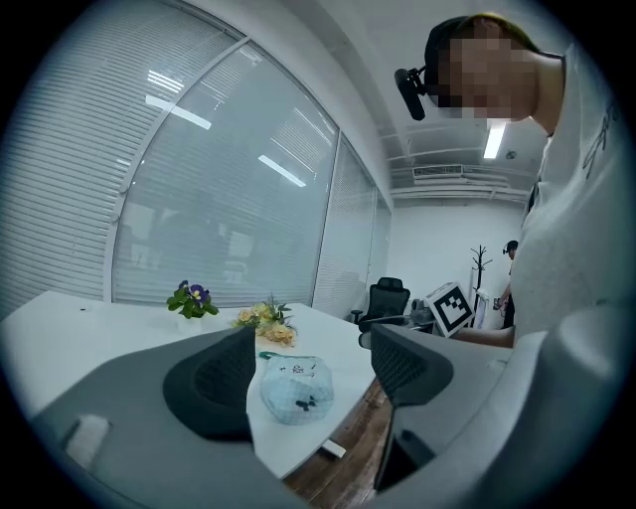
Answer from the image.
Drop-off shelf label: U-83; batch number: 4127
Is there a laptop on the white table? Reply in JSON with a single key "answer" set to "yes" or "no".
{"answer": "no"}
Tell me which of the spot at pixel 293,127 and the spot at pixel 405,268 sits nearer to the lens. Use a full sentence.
Out of the spot at pixel 293,127 and the spot at pixel 405,268, closest to the camera is the spot at pixel 293,127.
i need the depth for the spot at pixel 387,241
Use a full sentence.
The distance between the camera and the spot at pixel 387,241 comes out to 265.5cm.
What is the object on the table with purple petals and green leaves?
It is a small potted plant with purple flowers.
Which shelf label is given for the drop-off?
Shelf label U-83
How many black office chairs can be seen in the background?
There is one black office chair in the background.
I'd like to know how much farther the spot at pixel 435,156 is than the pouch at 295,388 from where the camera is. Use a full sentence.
The depth of the spot at pixel 435,156 exceeds that of the pouch at 295,388 by 185.7cm.
